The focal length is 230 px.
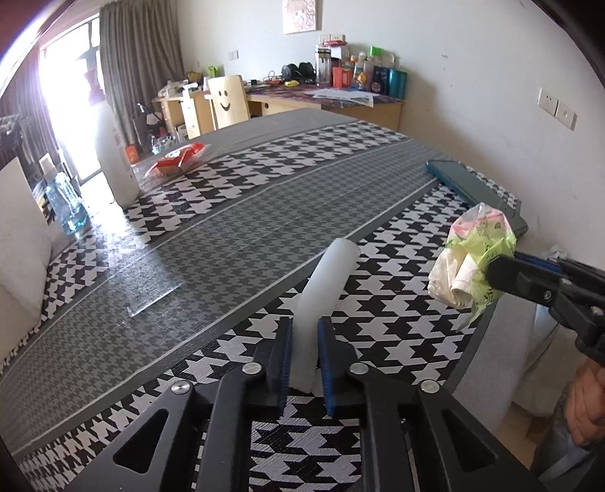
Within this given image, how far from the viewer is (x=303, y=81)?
3.061ft

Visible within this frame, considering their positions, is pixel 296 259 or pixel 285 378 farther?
pixel 296 259

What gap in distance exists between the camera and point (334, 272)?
14.3 centimetres

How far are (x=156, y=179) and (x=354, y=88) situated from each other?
96.7 centimetres

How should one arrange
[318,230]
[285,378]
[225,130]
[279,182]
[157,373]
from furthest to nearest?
[225,130]
[279,182]
[318,230]
[157,373]
[285,378]

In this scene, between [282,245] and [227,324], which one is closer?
[227,324]

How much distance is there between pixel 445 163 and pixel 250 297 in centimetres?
32.0

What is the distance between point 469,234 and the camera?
0.108 meters

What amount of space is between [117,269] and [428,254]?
274 mm

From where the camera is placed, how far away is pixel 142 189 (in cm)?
25.4

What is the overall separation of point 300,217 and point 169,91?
103.46 inches

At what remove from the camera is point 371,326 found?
5.29 inches

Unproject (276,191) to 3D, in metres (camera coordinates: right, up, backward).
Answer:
(-0.028, 0.073, -0.228)

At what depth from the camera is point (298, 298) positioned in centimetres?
14.9

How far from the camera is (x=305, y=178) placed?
24.6 centimetres

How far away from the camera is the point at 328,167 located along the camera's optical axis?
26.4cm

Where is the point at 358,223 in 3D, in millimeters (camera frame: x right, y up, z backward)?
(47, 35, -196)

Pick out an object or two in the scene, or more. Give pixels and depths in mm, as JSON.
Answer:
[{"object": "white foam strip", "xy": [325, 287], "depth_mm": 136}, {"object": "bag", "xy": [472, 261], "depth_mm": 99}, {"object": "houndstooth tablecloth", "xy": [242, 212], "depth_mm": 208}]
